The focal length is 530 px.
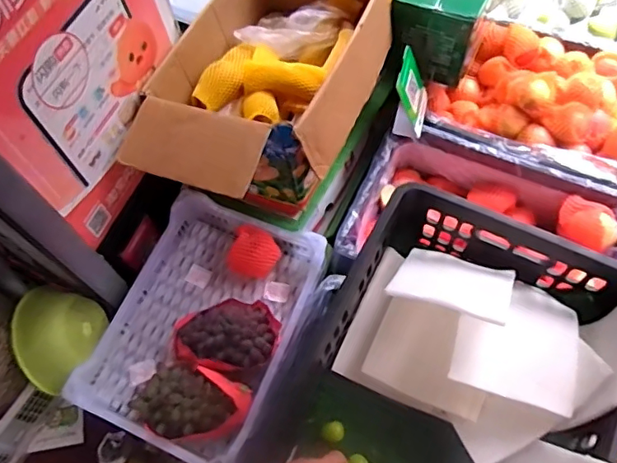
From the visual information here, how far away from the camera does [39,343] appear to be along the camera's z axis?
3.103ft

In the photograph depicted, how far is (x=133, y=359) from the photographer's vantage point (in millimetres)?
1041

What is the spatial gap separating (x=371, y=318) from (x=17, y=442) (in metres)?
0.75

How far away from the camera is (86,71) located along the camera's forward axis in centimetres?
82.2

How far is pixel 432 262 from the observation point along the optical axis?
0.78 meters

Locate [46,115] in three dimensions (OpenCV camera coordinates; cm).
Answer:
(-39.3, -17.4, 77.5)

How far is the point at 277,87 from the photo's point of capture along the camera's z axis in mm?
1049

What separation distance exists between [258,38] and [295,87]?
16.0 cm

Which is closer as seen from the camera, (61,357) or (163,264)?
(61,357)

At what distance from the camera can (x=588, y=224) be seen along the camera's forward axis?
41.10 inches

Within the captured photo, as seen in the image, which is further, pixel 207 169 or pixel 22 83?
pixel 207 169

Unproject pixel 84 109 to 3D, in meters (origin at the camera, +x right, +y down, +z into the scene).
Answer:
(-0.367, -0.199, 0.850)

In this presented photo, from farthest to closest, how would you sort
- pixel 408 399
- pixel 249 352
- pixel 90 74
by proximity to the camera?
1. pixel 249 352
2. pixel 90 74
3. pixel 408 399

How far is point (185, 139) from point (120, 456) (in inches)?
22.44

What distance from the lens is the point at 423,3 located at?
1.07 metres

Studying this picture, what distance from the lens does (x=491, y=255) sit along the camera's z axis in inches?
30.53

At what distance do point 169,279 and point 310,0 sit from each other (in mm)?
681

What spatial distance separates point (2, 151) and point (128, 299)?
408 mm

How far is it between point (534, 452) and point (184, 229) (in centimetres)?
74.8

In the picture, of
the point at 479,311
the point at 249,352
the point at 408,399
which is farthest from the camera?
the point at 249,352

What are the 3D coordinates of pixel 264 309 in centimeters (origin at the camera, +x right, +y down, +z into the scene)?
(-8.2, 14.4, 99.7)

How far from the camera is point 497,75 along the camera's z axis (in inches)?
48.84

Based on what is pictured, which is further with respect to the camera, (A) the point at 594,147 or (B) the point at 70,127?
(A) the point at 594,147
